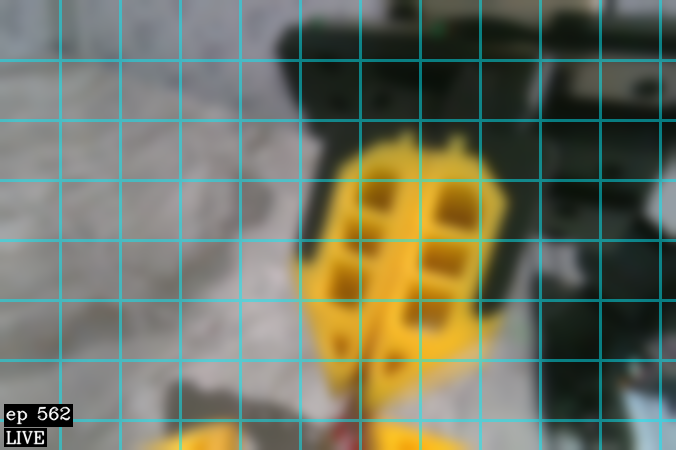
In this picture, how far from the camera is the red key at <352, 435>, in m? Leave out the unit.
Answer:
0.115
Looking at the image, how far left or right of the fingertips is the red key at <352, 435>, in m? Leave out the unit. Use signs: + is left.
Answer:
-0.013
